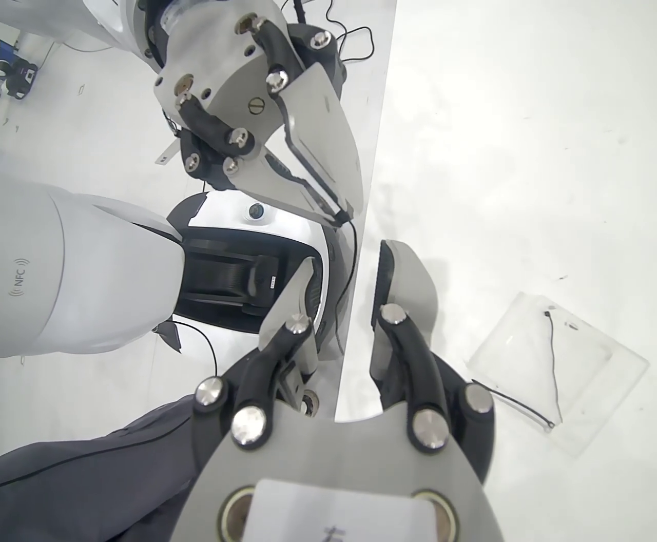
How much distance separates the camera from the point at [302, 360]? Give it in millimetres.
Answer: 80
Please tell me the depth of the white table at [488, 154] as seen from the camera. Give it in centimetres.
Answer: 24.7
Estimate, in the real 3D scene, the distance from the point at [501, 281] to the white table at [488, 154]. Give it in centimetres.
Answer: 13.0
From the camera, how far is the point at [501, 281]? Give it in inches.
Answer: 9.1
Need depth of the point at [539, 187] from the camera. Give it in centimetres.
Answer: 22.7
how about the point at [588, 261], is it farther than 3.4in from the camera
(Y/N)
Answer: Y.
